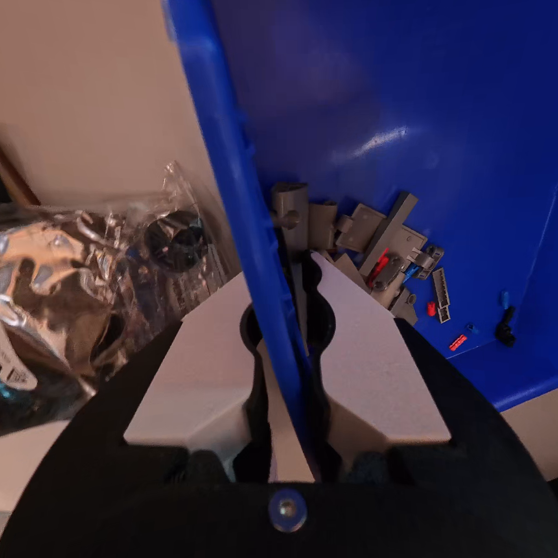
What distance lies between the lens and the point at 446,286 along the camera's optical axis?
208mm

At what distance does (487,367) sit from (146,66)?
11.73 inches

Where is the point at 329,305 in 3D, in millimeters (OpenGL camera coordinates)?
(16, -8, -99)

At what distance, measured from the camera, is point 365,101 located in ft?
0.471

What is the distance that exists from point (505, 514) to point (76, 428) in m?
0.080

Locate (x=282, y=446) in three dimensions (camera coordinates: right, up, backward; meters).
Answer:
(0.004, -0.159, -0.296)

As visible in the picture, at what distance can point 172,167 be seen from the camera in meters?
0.188

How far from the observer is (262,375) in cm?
7.6

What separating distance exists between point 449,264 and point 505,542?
0.179m

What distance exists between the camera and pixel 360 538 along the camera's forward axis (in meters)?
0.044

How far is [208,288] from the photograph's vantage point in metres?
0.171

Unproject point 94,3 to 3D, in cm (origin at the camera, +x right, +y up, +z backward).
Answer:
(-8.6, 12.9, -15.6)

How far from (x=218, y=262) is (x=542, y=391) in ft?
0.799

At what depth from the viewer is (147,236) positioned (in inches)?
6.02

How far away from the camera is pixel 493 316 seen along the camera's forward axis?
234 millimetres

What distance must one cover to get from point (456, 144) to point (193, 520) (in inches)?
7.36

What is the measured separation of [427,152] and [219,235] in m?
0.129

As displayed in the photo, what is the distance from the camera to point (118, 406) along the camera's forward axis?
70 millimetres
